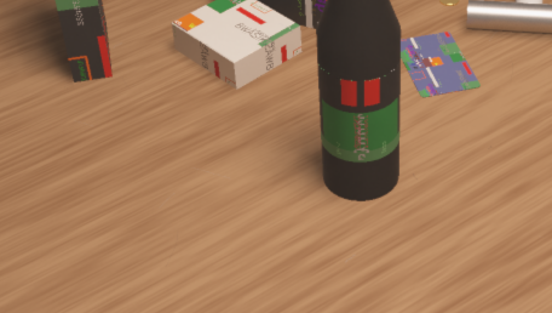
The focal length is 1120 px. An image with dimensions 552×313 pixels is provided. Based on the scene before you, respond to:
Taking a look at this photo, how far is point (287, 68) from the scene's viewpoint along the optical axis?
3.241ft

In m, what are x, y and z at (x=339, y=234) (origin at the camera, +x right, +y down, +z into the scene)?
(0.047, 0.058, 0.828)

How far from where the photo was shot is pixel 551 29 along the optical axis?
99.1 cm

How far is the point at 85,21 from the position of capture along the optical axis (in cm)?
95.2

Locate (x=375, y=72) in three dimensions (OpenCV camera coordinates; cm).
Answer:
(7.0, -5.9, 77.6)

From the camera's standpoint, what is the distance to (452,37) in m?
1.008

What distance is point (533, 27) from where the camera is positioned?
0.992 m

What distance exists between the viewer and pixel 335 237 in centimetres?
82.7

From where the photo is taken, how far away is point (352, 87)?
2.570ft

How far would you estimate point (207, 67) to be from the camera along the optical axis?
3.243ft

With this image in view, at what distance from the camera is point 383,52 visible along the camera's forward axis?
2.520 feet

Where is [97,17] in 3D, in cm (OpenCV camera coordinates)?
(-15.0, -11.7, 95.1)
